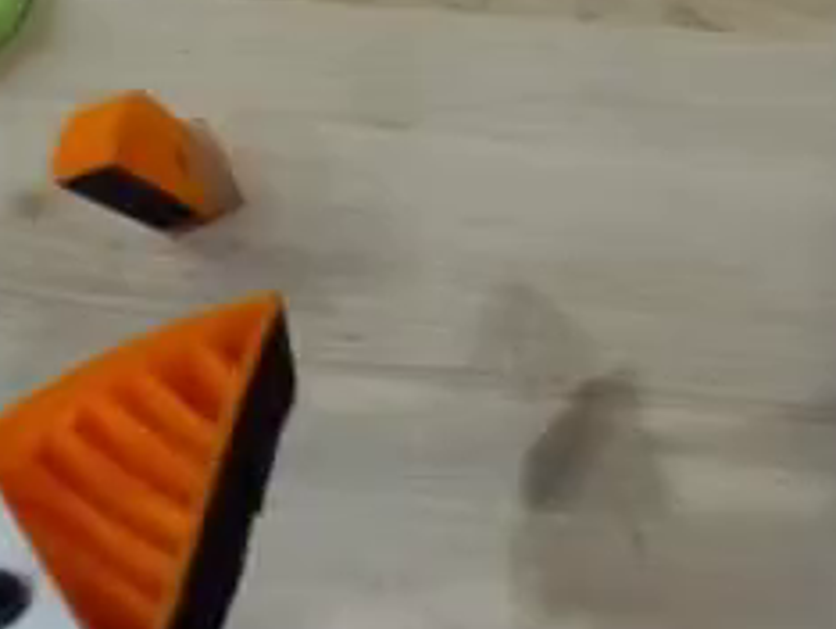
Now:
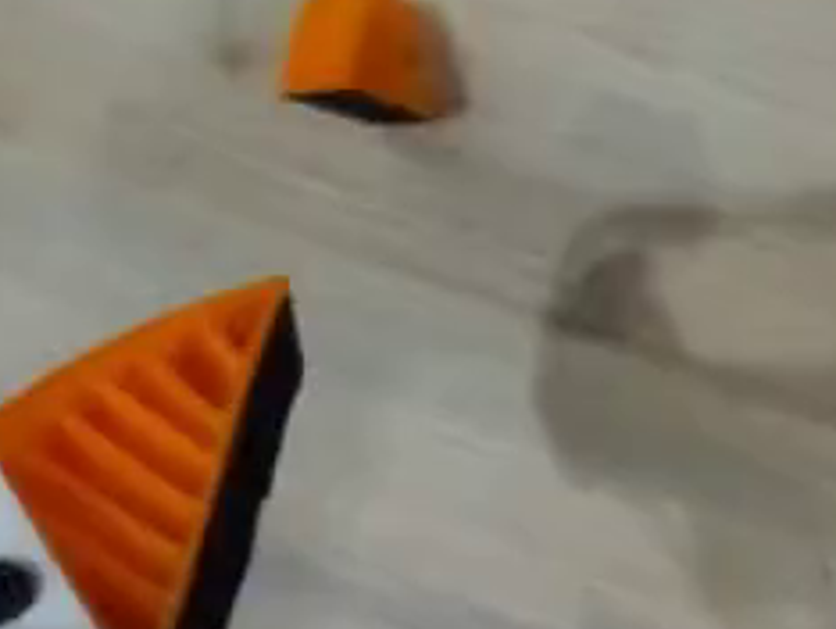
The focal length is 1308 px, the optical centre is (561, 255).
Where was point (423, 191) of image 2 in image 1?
[221, 281]
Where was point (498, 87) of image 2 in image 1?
[269, 180]
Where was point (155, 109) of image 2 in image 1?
out of view
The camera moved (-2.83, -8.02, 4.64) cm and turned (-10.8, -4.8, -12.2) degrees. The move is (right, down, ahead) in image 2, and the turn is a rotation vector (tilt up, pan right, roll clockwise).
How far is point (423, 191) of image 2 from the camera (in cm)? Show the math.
Match in image 1: (221, 281)
Lens distortion: small
Corrected for the turn = (221, 281) rotated by (10.8, 4.8, 12.2) degrees = (358, -26)
Parallax in y = -26 - 191 = -217 px
Pixels from centre = -26 - 255 = -281 px
Depth = (focal length * move down - pixels from centre * move ahead) / parallax = (1308 * (-8.02) - (-281) * 4.64) / (-217) = (-10490.16 - (-1303.84)) / (-217) = -9186.32 / (-217) = 42.3 cm
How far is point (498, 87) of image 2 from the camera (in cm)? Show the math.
Match in image 1: (269, 180)
Lens distortion: small
Corrected for the turn = (269, 180) rotated by (10.8, 4.8, 12.2) degrees = (423, -119)
Parallax in y = -119 - 87 = -206 px
Pixels from centre = -119 - 255 = -374 px
Depth = (focal length * move down - pixels from centre * move ahead) / parallax = (1308 * (-8.02) - (-374) * 4.64) / (-206) = (-10490.16 - (-1735.36)) / (-206) = -8754.8 / (-206) = 42.5 cm
